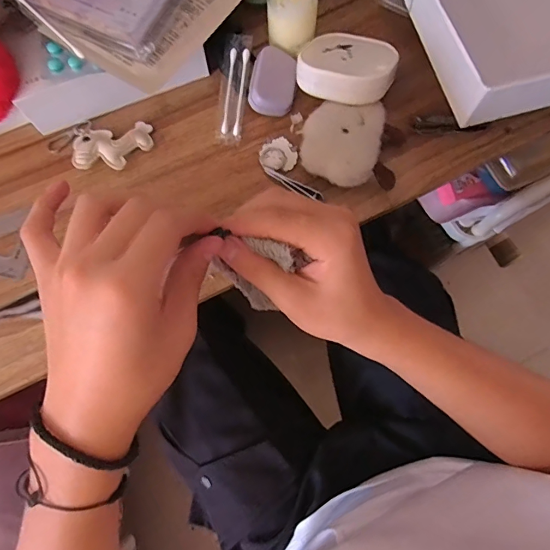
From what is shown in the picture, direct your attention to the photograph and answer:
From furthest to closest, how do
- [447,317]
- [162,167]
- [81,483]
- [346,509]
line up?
1. [447,317]
2. [346,509]
3. [162,167]
4. [81,483]

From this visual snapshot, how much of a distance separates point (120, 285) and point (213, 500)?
0.393m

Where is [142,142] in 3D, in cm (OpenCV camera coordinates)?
(-11.8, -11.7, 38.3)

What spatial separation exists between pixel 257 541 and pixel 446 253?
1.644ft

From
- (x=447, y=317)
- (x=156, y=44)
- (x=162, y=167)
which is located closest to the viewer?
(x=156, y=44)

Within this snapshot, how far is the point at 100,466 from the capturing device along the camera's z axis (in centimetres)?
21.8

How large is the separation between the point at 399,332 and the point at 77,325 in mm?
199

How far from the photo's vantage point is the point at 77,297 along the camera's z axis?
20.8 cm

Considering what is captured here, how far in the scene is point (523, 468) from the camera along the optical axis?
1.103 ft

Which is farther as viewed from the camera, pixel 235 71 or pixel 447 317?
pixel 447 317

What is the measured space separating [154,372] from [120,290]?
0.053 meters

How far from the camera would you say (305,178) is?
0.376 meters

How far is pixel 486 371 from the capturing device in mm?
318

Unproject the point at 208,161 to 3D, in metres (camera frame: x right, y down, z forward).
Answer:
(-0.059, -0.101, 0.386)

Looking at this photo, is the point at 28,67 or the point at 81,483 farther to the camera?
the point at 28,67

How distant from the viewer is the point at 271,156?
0.381 m

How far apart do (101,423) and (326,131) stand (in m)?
0.264

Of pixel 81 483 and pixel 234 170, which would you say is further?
pixel 234 170

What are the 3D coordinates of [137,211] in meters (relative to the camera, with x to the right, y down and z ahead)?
(-0.071, -0.033, 0.223)

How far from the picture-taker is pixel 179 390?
1.625ft

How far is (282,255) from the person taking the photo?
25.4 cm

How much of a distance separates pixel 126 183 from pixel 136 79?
87 mm

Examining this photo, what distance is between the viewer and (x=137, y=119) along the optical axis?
396 millimetres
